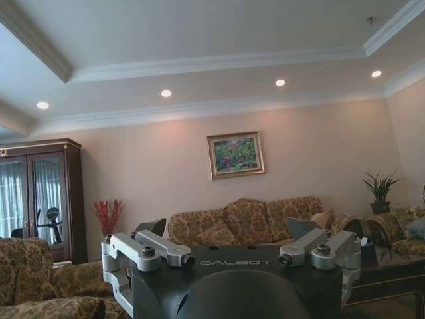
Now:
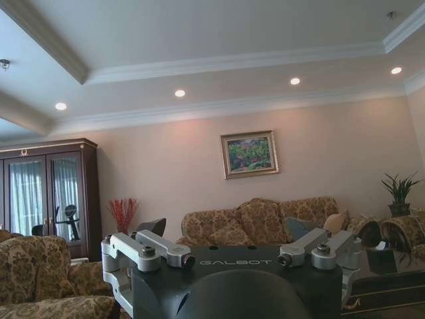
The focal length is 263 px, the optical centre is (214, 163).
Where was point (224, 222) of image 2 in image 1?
[211, 223]
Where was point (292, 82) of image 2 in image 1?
[277, 83]
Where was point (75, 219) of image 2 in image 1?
[57, 222]
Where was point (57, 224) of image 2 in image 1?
[38, 228]
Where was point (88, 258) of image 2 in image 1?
[71, 261]
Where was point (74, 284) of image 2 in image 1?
[56, 287]
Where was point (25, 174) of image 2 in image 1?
[4, 175]
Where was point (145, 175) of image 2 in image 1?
[131, 175]
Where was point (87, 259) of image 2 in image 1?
[70, 262]
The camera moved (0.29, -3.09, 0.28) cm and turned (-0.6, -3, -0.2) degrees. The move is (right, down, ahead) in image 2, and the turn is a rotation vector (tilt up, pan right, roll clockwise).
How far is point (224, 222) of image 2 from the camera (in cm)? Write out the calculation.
Same point in image 1: (211, 223)
Lens distortion: small
Without the rotation = (211, 223) rotated by (0.6, 3, 0.2) degrees = (225, 220)
Shift in y = 220 - 222 = -2 px, too small to triangulate
Estimated depth ~ 341.4 cm
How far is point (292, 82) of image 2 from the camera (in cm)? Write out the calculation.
Same point in image 1: (277, 83)
Lens distortion: small
Without the rotation = (277, 83) rotated by (0.6, 3, 0.2) degrees = (292, 79)
Shift in y = 79 - 82 = -3 px, too small to triangulate
Estimated depth ~ 358.6 cm
